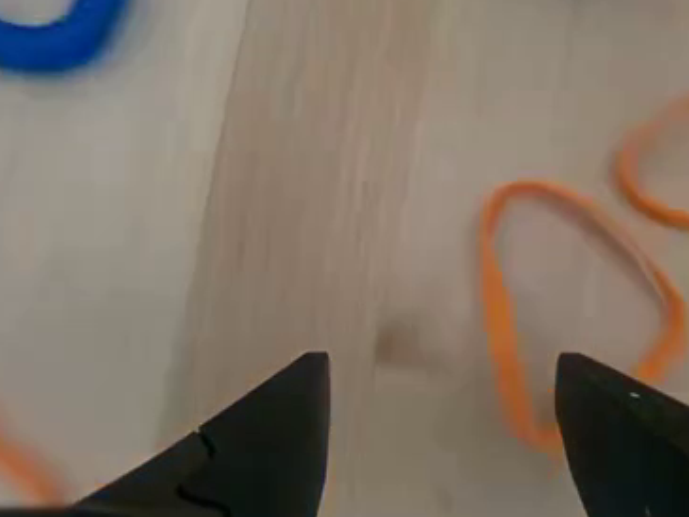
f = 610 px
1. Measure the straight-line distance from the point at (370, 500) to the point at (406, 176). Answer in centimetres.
7.9 cm
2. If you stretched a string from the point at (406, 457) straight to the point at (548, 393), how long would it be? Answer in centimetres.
3.8 cm
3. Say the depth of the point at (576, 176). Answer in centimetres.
15.1 cm
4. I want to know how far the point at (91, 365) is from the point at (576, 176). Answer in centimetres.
12.6 cm
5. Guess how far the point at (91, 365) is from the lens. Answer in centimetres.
14.8 cm
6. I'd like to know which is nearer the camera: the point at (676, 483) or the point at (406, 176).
The point at (676, 483)
